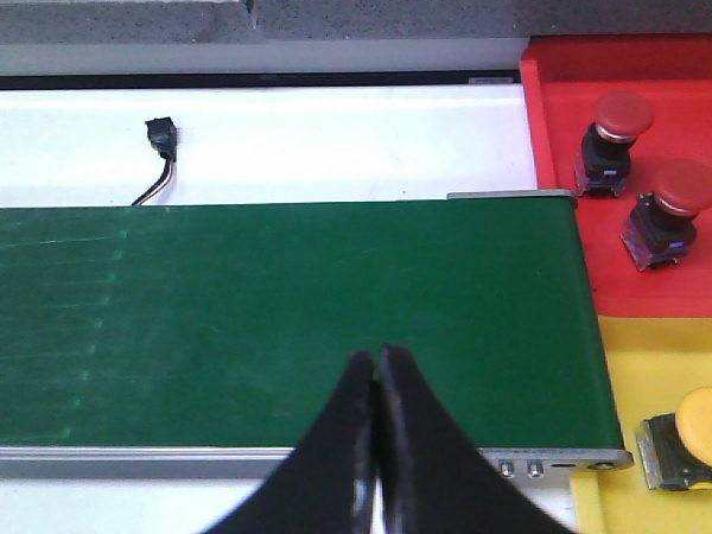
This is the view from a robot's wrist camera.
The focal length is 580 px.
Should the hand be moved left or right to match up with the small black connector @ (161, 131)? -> Left, that's it.
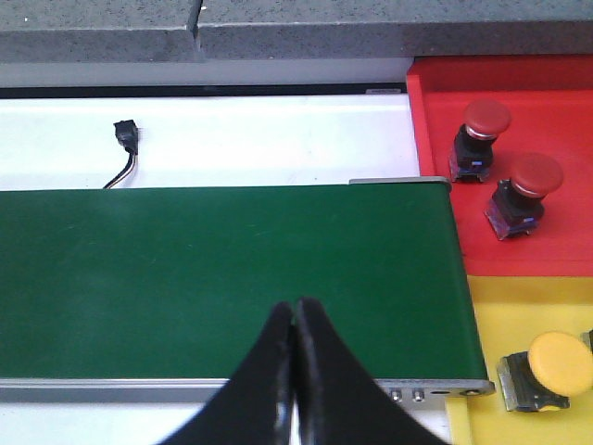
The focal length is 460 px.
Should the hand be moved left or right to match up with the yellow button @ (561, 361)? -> Right, that's it.
